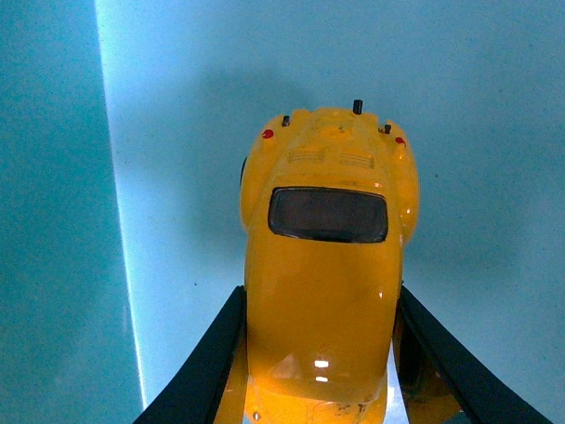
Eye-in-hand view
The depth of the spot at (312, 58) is 13 centimetres.
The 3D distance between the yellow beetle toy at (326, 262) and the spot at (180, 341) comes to 9 centimetres.
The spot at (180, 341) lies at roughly 15 centimetres from the camera.
